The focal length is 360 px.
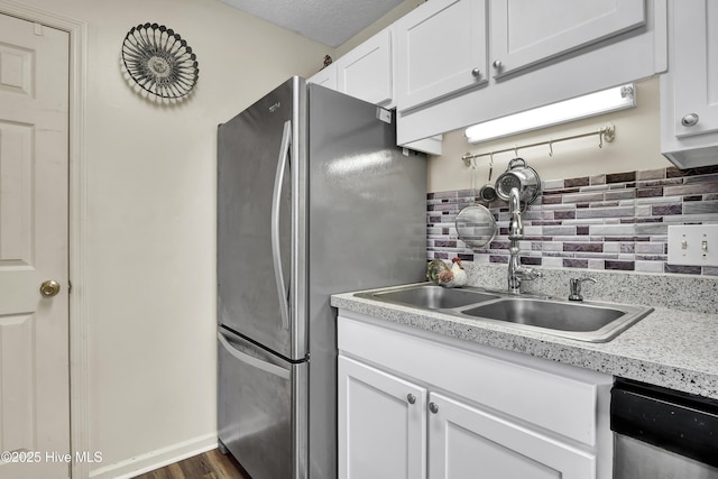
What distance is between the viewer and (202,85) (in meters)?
2.00

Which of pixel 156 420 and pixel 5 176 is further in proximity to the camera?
pixel 156 420

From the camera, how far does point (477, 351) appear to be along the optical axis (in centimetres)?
100

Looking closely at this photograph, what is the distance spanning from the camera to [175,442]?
6.24 feet

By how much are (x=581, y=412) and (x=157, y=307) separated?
1.87 meters

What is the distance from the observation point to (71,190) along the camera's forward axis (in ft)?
5.39

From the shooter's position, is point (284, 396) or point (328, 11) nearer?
point (284, 396)

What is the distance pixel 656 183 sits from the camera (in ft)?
4.05

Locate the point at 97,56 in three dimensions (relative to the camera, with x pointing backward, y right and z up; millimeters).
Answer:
(-1703, -1236, 863)

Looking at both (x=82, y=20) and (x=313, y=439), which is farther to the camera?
(x=82, y=20)

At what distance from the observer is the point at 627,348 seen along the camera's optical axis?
2.53 feet

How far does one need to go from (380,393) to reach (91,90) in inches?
73.3

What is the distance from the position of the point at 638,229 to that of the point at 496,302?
0.55 m

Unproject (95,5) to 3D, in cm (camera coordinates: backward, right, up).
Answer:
(-170, -124, 110)

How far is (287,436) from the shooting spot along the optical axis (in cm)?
139

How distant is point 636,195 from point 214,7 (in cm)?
227

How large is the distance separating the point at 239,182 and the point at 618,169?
5.25 ft

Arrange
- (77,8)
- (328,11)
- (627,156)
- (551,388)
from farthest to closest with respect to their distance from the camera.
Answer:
(328,11) → (77,8) → (627,156) → (551,388)

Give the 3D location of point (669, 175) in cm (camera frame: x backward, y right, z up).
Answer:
(-121, 104, 21)

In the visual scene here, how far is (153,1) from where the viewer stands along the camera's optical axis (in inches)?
72.6

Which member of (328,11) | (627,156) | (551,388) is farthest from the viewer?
(328,11)

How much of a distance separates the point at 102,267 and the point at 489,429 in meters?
1.78

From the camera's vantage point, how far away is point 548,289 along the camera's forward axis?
1.46 metres
